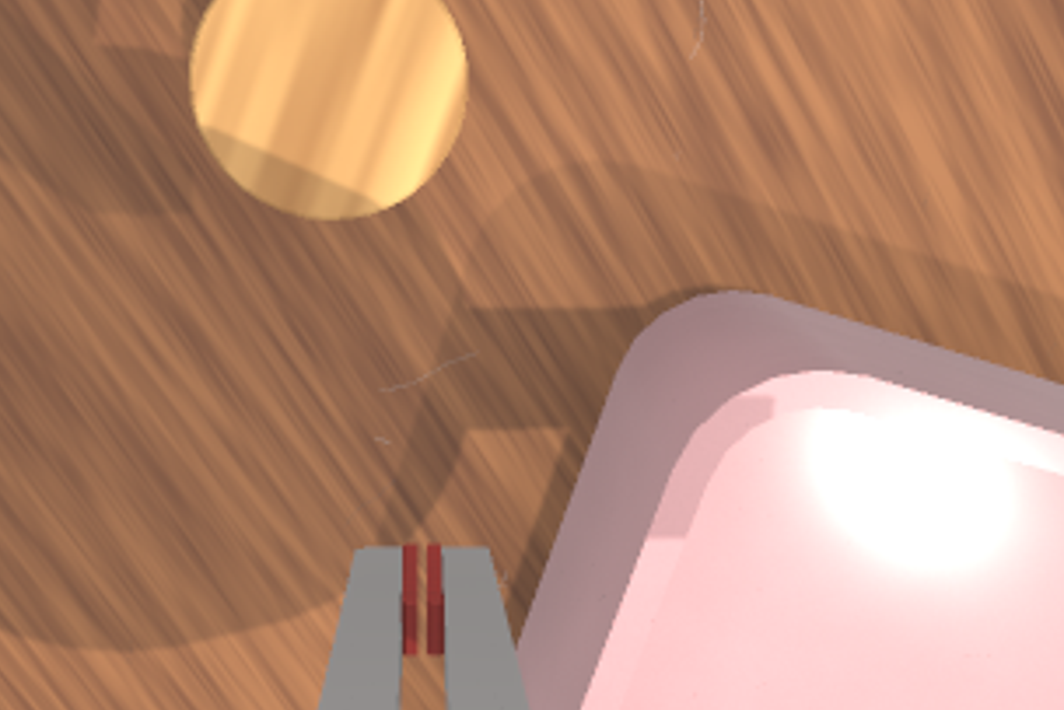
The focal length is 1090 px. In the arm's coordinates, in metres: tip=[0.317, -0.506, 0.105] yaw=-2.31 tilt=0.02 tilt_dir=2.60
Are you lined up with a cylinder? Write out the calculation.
Cylinder: pixel (327, 78)
Going straight down, the gripper lands at: (419, 385)
Offset right in the picture ≈ -0.011 m
Offset up in the picture ≈ 0.063 m
Picture right, in the arm's axes = (cos(yaw), sin(yaw)) = (cos(-2.31), sin(-2.31)) = (-0.674, -0.739)
Picture up, in the arm's axes = (-sin(yaw), cos(yaw)) = (0.739, -0.674)
Move = offset right × picture right + offset up × picture up = -0.011 × (-0.674, -0.739) + 0.063 × (0.739, -0.674) = (0.054, -0.034) m
Target = tip + move = (0.317, -0.506) + (0.054, -0.034) = (0.371, -0.540) m
Length of the move = √(0.054² + (-0.034)²) = 0.064 m
Lined up (within 0.02 m)? 0.064 ≥ 0.02, so no
